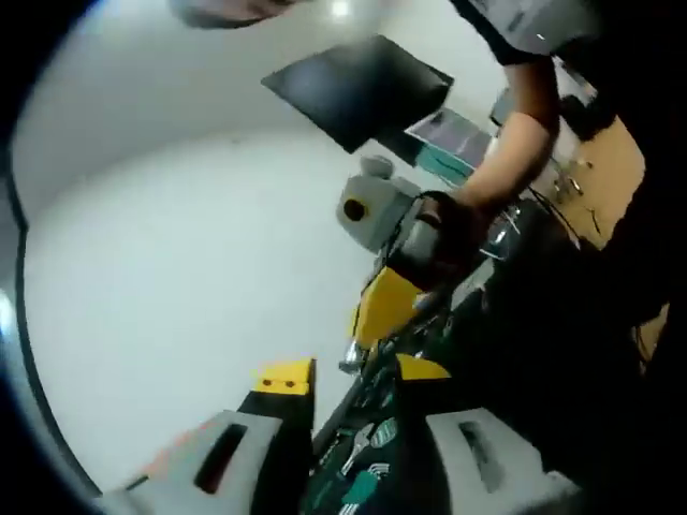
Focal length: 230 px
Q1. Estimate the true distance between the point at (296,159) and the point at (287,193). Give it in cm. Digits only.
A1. 50

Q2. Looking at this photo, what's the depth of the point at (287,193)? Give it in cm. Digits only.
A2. 121

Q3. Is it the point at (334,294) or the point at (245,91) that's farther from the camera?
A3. point at (245,91)

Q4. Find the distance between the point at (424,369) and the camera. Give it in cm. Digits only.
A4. 9

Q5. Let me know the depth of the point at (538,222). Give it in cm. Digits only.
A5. 28

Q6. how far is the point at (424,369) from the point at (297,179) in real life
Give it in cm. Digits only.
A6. 142

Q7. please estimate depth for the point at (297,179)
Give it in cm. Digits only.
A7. 135

